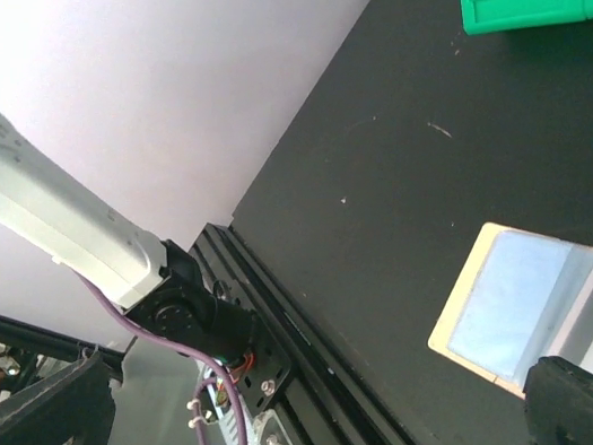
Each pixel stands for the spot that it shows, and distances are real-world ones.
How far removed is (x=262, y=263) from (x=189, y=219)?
0.804 ft

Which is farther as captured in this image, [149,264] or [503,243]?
[149,264]

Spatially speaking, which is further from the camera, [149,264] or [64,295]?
[64,295]

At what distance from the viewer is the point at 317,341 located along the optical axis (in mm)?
430

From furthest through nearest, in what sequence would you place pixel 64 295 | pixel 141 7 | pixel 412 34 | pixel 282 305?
1. pixel 64 295
2. pixel 141 7
3. pixel 412 34
4. pixel 282 305

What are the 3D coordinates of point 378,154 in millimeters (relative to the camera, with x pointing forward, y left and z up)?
(493, -92, 76)

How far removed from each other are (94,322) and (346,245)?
1.715 ft

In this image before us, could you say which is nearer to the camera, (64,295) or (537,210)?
(537,210)

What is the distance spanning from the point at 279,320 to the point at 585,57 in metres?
0.37

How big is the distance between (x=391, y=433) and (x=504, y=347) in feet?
0.35

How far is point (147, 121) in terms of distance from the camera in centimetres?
69.2

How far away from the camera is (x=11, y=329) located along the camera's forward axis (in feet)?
2.27

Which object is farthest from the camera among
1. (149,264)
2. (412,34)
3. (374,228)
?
(412,34)

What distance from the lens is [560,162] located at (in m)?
0.32

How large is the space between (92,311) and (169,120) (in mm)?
350

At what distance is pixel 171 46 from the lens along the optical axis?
0.67 meters

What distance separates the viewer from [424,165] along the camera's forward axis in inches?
16.84

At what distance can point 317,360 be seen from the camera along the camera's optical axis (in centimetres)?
41.9

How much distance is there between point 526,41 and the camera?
0.40 metres

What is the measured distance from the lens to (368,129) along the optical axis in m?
0.53

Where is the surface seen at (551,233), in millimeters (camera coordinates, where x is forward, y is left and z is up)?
(298, -176, -7)

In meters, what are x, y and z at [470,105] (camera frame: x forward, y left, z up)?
(0.418, -0.166, 0.112)
